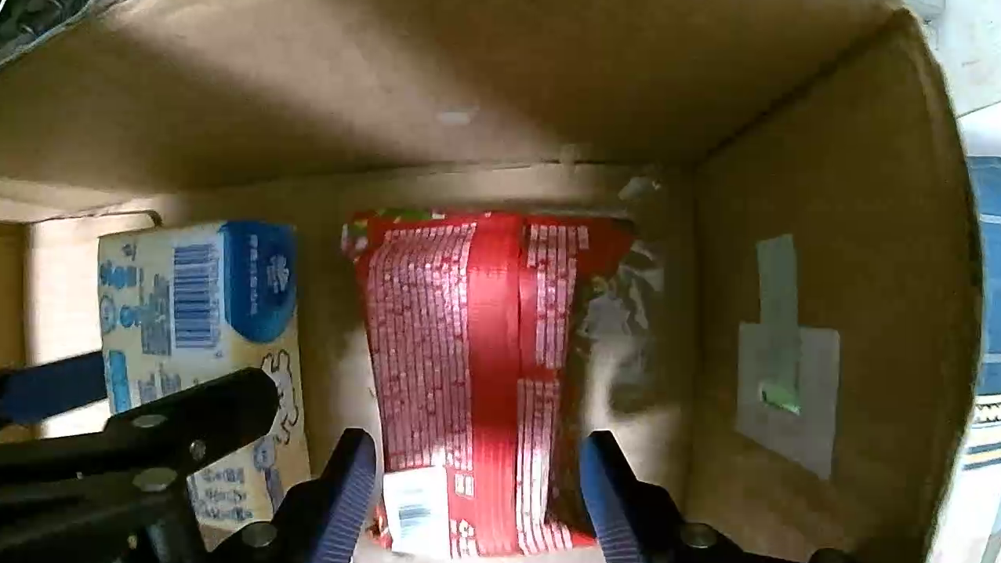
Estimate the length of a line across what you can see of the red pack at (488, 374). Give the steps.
True span ≈ 9.5 cm
Edges: (488, 212), (488, 555)
Span in pixels = 555 − 212 = 343 px
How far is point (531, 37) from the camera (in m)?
0.07
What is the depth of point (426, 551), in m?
0.13
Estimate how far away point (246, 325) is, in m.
0.13
